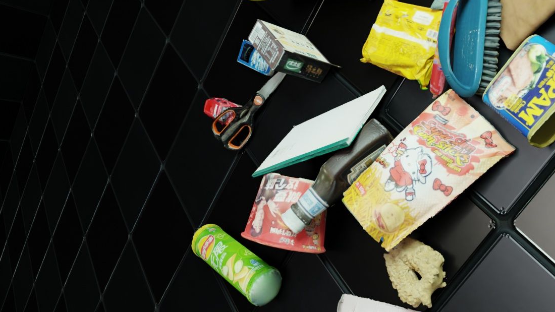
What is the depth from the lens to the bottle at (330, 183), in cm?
66.7
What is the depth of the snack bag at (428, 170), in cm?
60.6
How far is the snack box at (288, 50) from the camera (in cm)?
79.7
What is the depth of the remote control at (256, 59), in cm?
94.7
